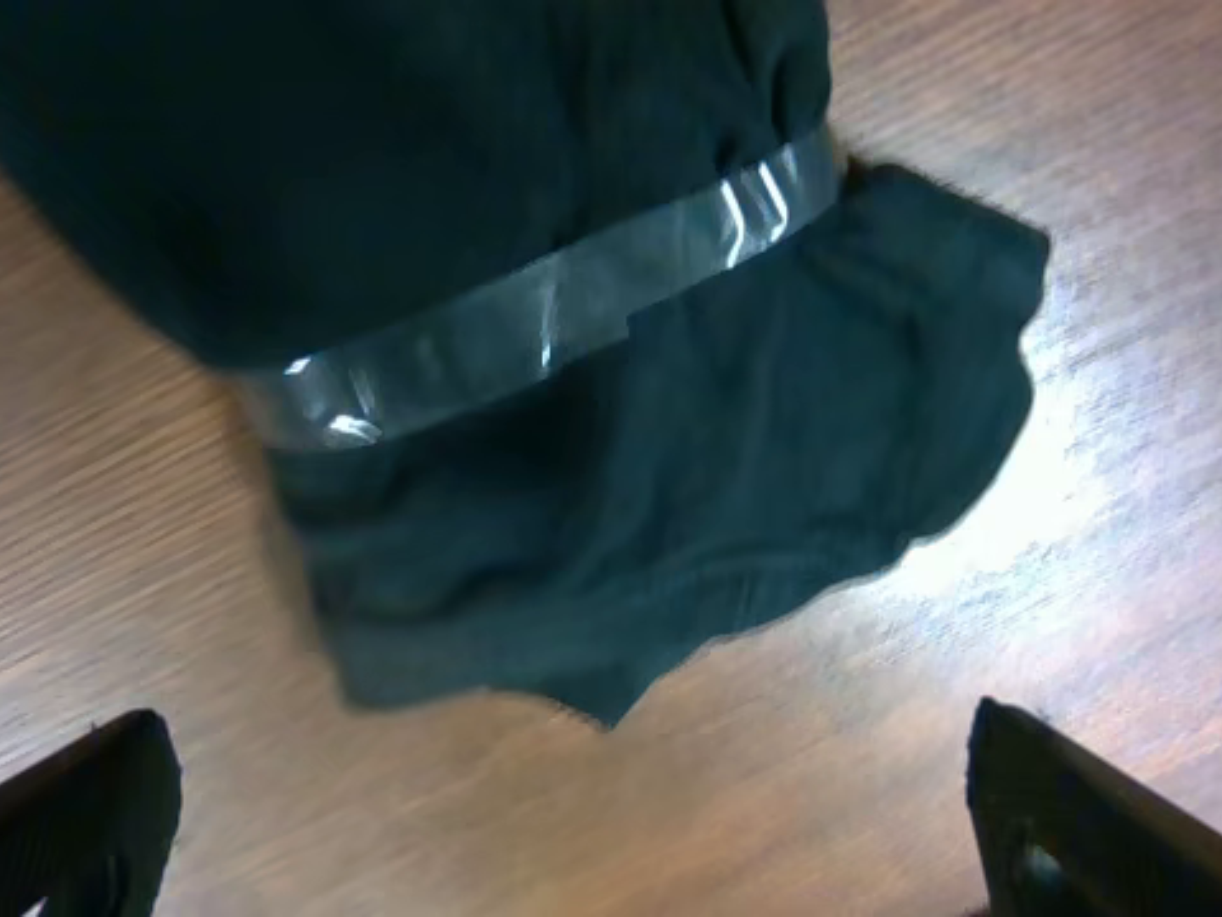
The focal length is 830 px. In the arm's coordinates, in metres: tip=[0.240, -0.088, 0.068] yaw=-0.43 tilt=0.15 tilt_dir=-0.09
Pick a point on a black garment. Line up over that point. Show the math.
Black garment: pixel (301, 164)
Going straight down, the gripper lands at: (498, 552)
Offset right in the picture: about -0.027 m
Offset up in the picture: about 0.064 m
Picture right, in the arm's axes = (cos(yaw), sin(yaw)) = (cos(-0.43), sin(-0.43)) = (0.909, -0.417)
Picture up, in the arm's axes = (-sin(yaw), cos(yaw)) = (0.417, 0.909)
Move = offset right * picture right + offset up * picture up = -0.027 * (0.909, -0.417) + 0.064 * (0.417, 0.909) = (0.002, 0.069) m
Goal = tip + move = (0.240, -0.088) + (0.002, 0.069) = (0.242, -0.019) m
Length of the move = sqrt(0.002^2 + 0.069^2) = 0.069 m
Lined up before moving (within 0.02 m)? 0.069 >= 0.02, so no
